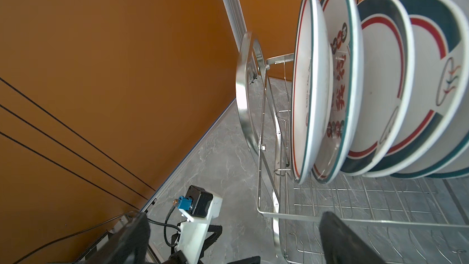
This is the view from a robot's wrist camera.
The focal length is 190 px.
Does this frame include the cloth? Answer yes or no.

no

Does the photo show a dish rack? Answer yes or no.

yes

